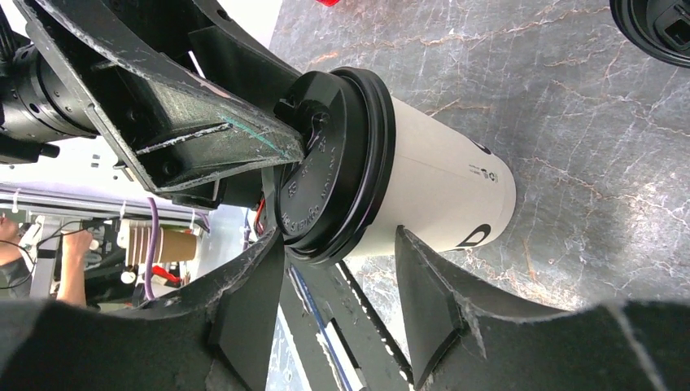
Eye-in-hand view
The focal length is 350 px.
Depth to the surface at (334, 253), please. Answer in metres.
0.136m.
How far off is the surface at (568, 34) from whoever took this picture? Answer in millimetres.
184mm.
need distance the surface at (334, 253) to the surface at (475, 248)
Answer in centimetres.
11.4cm.
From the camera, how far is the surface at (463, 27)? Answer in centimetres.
24.7cm.
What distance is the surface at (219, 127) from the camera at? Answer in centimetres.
16.1cm.
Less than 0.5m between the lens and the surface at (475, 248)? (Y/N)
Y.
